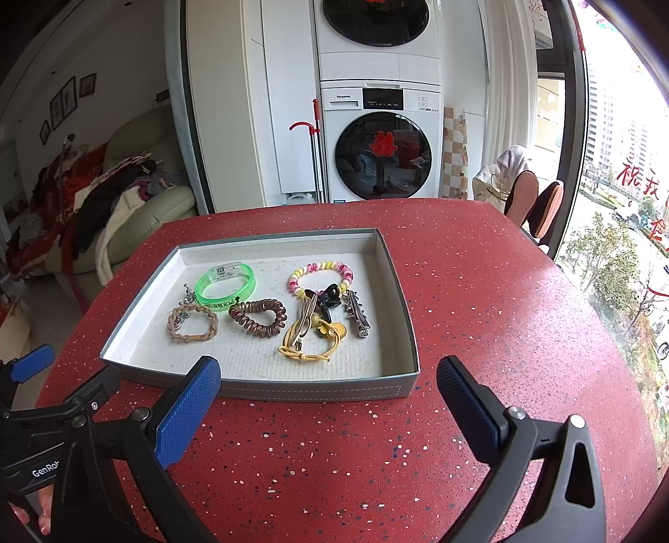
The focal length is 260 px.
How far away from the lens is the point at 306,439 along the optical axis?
0.16 meters

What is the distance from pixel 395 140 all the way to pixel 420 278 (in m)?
1.09

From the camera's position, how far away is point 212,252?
340 mm

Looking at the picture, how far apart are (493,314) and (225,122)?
3.624ft

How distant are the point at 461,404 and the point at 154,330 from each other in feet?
0.99

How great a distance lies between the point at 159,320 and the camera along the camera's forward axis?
258mm

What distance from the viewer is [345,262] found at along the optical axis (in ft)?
1.06

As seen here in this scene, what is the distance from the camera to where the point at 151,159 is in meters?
1.00

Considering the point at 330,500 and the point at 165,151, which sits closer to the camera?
the point at 330,500

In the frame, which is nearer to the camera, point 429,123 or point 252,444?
point 252,444

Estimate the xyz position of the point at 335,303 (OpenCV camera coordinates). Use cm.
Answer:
(0.7, 1.8, 25.1)

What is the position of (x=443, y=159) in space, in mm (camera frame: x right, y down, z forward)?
(626, -685, 1175)

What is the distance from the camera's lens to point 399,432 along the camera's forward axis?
0.16m

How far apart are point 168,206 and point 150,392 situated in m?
0.94

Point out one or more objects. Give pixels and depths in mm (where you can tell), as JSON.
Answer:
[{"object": "brown spiral hair tie", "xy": [258, 317]}, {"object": "window", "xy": [613, 167]}, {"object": "green bangle", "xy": [225, 286]}, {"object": "grey tray", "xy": [314, 390], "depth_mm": 167}, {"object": "braided tan bracelet", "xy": [192, 323]}, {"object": "red table", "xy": [480, 292], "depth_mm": 265}]

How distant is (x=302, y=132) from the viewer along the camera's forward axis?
3.751 feet

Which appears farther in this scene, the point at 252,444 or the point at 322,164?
the point at 322,164

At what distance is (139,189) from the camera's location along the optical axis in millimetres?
903
